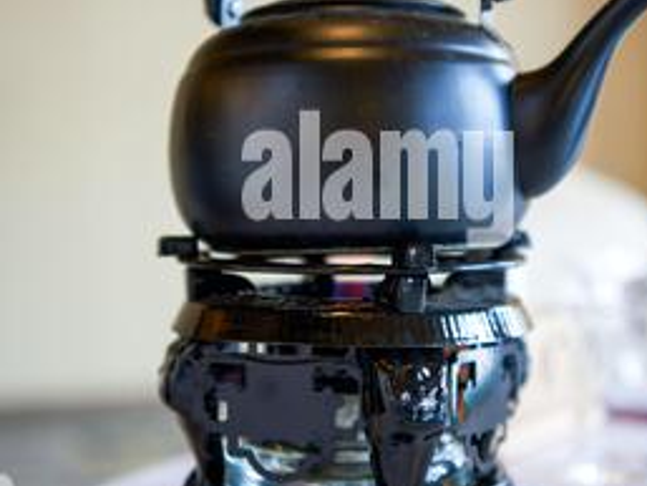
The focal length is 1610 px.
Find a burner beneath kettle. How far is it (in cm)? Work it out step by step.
Location: (348, 411)
Opposite edges: (162, 391), (504, 421)
Size in pixels = sqrt((504 - 162)^2 + (421 - 391)^2) = 343 px
Actual size: about 14.7 cm
Distance = focal length * actual size / size in pixels = 1610 * 14.7 / 343 = 69.0 cm
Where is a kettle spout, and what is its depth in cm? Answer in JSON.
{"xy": [567, 94], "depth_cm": 71.0}
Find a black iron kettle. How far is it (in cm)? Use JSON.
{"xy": [373, 76], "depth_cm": 67.2}
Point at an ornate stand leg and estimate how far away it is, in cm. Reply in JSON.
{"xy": [406, 467], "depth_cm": 67.2}
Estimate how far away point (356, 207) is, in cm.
67.6
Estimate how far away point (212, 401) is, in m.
0.703
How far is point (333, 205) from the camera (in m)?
0.677
